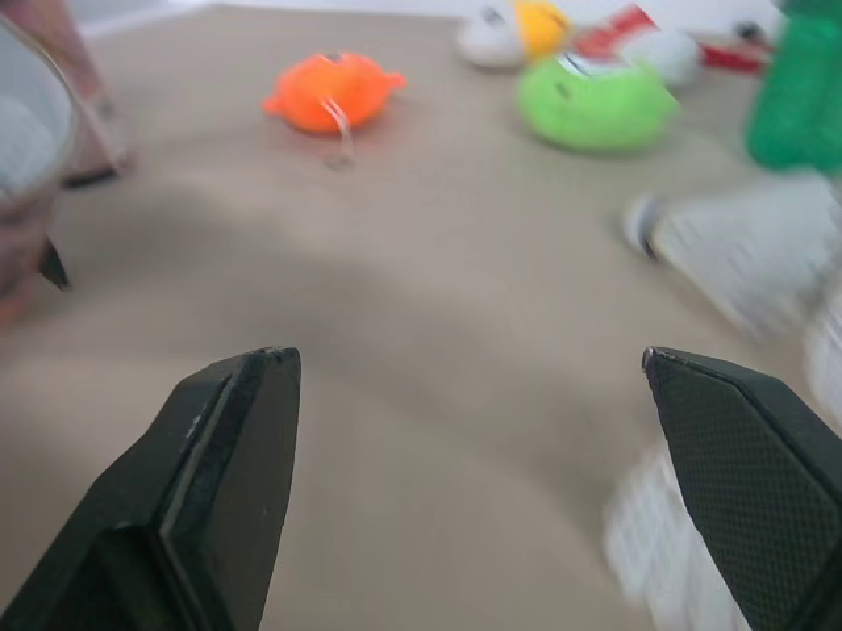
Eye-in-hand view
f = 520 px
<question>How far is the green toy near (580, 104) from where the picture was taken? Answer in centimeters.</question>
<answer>30.0</answer>
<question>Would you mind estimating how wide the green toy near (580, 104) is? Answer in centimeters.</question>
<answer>4.9</answer>
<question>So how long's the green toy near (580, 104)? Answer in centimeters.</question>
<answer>9.2</answer>
